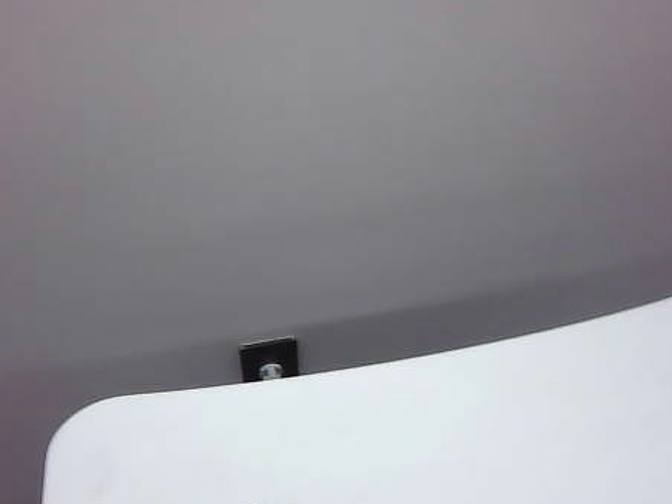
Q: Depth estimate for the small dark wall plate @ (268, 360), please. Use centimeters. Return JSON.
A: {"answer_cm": 102.2}
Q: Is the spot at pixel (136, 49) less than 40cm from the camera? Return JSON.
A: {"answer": false}
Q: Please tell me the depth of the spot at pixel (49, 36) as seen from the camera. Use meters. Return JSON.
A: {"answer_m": 0.688}
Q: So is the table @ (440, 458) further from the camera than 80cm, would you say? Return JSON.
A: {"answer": false}
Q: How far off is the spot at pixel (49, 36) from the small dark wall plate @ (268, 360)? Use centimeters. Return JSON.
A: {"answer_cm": 54.1}
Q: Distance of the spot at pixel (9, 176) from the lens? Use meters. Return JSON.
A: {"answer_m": 0.762}
